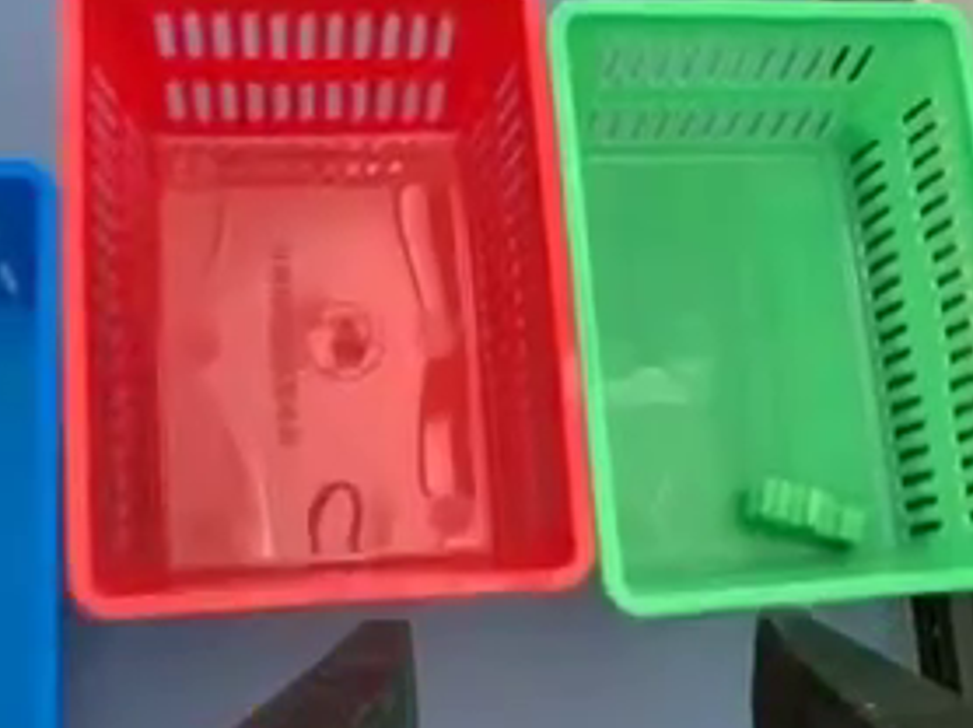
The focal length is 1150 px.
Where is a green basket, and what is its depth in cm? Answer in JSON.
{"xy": [820, 460], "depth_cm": 32.3}
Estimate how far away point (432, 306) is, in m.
0.318
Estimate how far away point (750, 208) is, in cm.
33.7
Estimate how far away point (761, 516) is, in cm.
30.9
